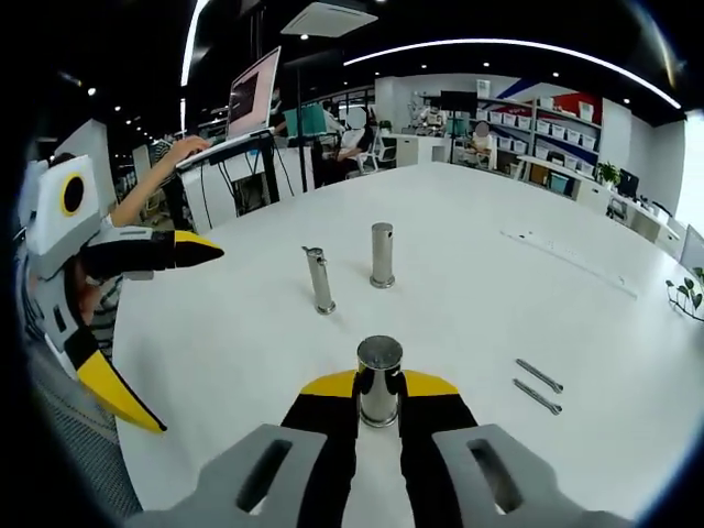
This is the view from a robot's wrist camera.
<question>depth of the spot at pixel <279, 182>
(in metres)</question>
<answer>Around 1.793 m.</answer>
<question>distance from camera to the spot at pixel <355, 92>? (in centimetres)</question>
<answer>456.6 cm or so.</answer>
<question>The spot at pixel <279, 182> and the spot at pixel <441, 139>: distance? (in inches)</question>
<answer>Estimated: 111.8 in.</answer>
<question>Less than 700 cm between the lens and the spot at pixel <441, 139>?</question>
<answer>yes</answer>
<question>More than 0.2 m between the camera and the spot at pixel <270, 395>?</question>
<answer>no</answer>
